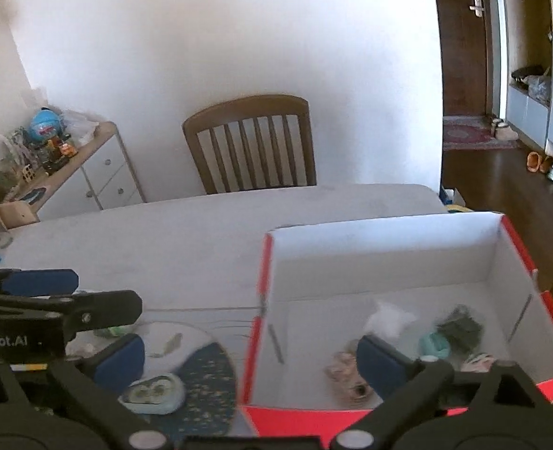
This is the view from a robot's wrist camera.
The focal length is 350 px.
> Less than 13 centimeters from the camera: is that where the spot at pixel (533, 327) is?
no
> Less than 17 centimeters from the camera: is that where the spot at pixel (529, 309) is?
no
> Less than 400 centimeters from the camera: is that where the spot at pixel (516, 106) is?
yes
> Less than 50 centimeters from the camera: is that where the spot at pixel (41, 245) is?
no
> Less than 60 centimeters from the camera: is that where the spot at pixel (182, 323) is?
yes
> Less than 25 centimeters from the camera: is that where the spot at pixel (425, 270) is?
no
